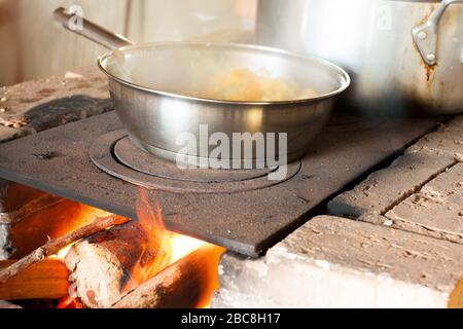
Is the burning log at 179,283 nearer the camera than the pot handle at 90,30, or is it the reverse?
the burning log

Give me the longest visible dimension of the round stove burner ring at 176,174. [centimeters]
20.9 cm

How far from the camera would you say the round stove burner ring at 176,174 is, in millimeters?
991 mm

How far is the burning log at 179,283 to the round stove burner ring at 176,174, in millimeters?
114 mm

